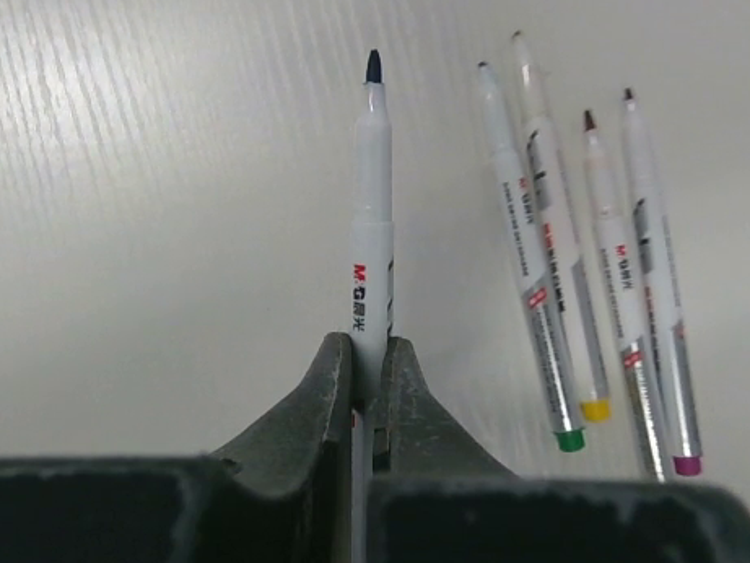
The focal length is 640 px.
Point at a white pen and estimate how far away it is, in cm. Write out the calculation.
Location: (513, 187)
Opposite edges: (484, 62), (573, 450)
Apparent size = √((573 - 484)² + (450 - 62)²) = 398 px
True size ≈ 13.2 cm
Depth = focal length × true size / apparent size = 640 × 13.2 / 398 = 21.2 cm
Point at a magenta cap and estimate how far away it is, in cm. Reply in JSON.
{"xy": [687, 467], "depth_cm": 21.7}
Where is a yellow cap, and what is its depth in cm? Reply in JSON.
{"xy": [596, 410], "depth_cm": 21.3}
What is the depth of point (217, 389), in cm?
20.1
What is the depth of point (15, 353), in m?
0.193
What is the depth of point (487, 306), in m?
0.211
